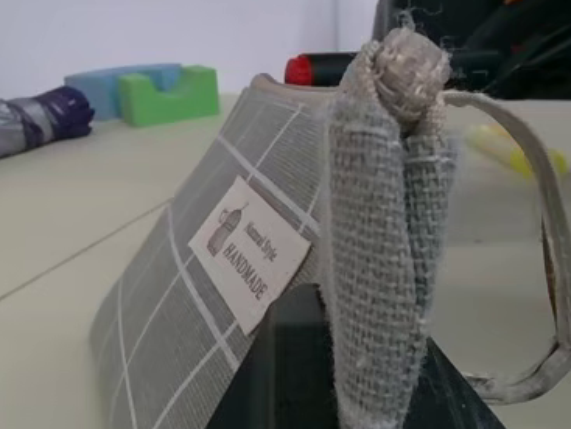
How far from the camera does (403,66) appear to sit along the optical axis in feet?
0.22

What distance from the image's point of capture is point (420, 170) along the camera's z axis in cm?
6.4

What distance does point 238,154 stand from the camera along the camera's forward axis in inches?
6.97

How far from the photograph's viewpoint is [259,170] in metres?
0.16

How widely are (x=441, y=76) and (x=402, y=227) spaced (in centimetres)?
1.9

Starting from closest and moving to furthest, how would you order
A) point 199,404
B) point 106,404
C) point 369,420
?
point 369,420, point 199,404, point 106,404

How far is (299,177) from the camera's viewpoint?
0.14m

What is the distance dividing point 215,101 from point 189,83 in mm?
36

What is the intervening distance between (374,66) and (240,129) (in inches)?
4.73

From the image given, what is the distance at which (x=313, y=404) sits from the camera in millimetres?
63

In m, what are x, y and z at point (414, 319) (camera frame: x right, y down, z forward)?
(0.013, 0.010, 0.061)

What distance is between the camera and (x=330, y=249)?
0.06 meters

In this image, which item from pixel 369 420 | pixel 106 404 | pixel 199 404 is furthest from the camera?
pixel 106 404

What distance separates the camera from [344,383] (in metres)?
0.06

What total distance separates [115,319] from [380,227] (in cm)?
16.8

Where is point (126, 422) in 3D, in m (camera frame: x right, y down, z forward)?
(-0.044, 0.058, 0.168)

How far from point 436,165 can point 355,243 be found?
0.040 feet

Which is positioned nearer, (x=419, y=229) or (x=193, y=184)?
(x=419, y=229)

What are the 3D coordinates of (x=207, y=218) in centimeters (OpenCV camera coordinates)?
(-2.2, 0.1, 17.4)

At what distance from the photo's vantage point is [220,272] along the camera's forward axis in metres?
0.15

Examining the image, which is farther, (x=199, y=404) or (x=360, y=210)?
(x=199, y=404)

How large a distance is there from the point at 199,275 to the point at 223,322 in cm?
2.6
